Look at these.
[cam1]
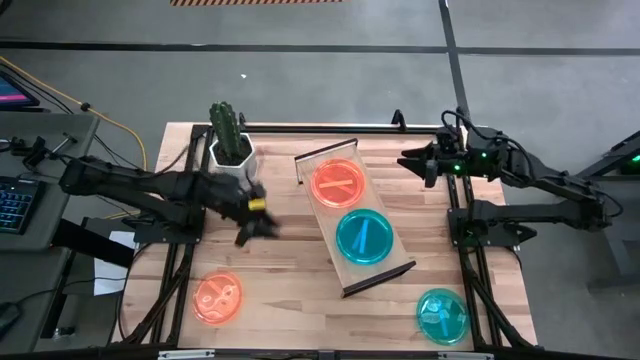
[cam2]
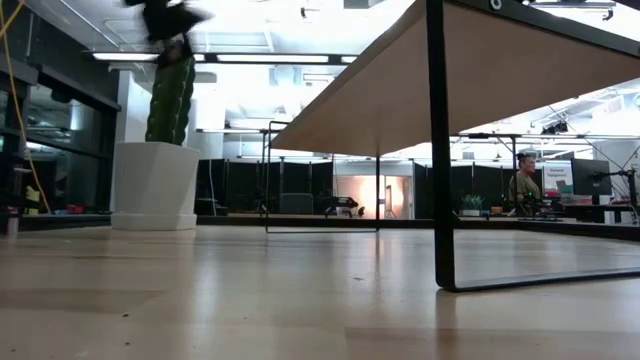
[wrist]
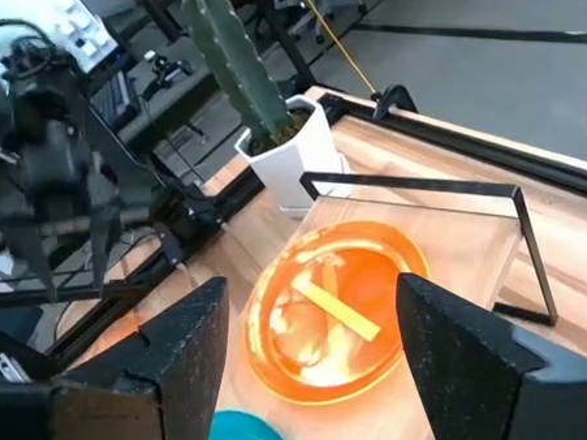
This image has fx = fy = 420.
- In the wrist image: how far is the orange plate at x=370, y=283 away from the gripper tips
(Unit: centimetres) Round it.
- 24 centimeters
